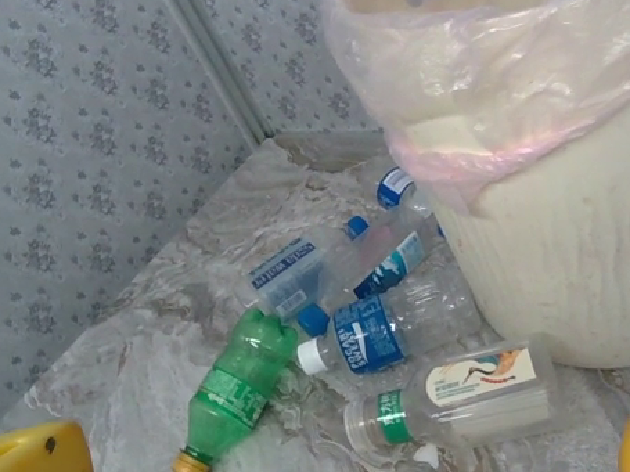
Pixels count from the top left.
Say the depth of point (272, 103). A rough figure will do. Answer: ~94 cm
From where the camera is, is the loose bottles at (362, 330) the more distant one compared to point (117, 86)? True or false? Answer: false
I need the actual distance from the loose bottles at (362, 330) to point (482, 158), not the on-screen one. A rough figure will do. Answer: ~22 cm
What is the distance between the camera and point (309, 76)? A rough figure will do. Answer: ~85 cm
